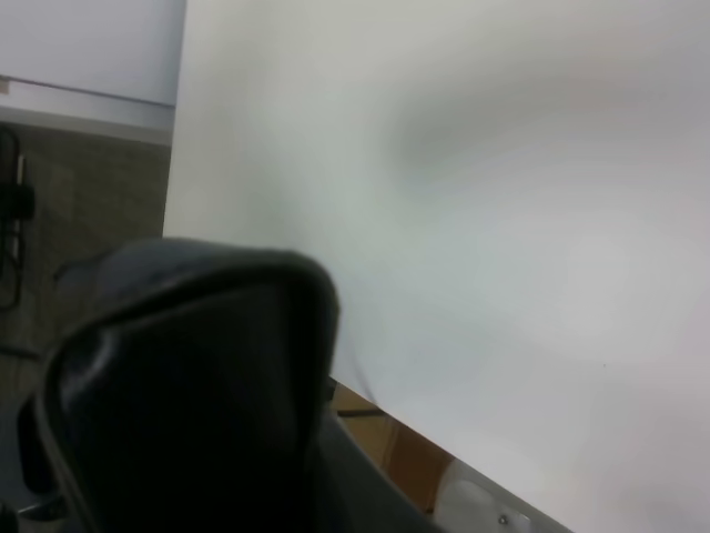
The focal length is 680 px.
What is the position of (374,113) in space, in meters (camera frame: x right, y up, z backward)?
(0.011, 0.143, -0.585)

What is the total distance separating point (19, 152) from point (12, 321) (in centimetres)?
100.3

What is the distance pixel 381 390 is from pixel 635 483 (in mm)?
232

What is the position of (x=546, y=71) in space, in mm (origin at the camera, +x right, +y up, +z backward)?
(119, 135, -441)

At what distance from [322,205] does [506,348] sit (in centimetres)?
26.0

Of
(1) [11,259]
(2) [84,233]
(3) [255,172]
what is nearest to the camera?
(3) [255,172]

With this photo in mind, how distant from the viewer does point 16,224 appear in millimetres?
3783

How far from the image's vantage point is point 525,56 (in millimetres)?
455

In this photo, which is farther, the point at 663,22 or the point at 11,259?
the point at 11,259

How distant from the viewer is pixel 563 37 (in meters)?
0.432

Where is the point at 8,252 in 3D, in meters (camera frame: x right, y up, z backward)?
(-1.915, 0.152, -3.724)

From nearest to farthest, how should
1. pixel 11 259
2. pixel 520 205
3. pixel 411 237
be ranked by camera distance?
pixel 520 205, pixel 411 237, pixel 11 259

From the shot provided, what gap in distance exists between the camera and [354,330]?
603 millimetres

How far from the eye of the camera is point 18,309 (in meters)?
4.041

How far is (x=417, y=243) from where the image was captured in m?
0.538

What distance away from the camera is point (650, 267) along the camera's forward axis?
0.380m

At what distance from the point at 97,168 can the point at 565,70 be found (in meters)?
2.919

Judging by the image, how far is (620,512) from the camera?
15.35 inches

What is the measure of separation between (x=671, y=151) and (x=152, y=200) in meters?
2.359

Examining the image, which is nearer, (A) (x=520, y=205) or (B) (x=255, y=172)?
(A) (x=520, y=205)

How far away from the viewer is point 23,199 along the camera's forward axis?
11.841 ft

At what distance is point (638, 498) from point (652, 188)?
0.172 m
